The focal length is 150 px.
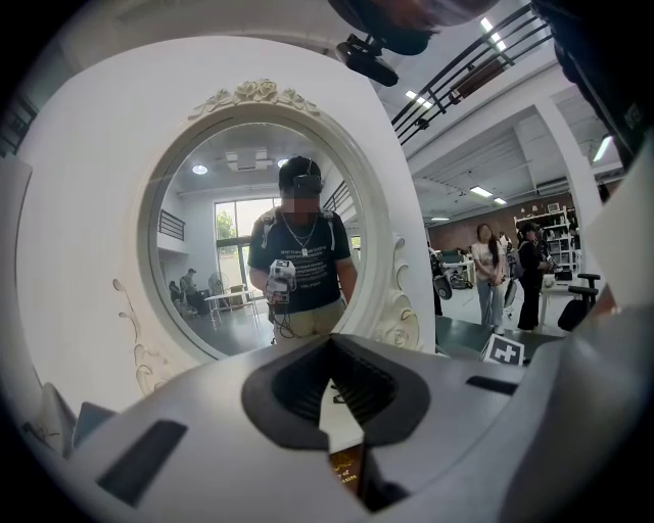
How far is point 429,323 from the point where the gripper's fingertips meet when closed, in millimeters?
486

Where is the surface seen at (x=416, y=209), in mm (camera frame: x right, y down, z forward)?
(282, -165, 439)

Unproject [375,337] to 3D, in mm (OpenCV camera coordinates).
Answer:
(103, 166, 307)

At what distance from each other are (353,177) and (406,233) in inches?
8.35

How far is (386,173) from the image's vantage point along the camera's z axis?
389mm

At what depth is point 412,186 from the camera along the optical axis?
444 mm

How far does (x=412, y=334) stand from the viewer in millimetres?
339

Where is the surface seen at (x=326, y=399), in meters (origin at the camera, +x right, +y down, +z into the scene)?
(-0.003, 0.303, 0.268)

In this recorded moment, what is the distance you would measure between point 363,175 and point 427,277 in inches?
14.32

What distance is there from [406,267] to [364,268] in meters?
0.105

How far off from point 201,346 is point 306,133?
518mm

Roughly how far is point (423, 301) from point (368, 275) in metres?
0.247

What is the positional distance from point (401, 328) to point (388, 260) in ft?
0.542

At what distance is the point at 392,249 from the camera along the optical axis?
322mm

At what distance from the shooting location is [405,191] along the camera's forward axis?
0.420 metres

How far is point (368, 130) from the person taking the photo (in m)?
0.381

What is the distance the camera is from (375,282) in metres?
0.311

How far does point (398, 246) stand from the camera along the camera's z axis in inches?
12.96

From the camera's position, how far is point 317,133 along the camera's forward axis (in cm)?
29.7
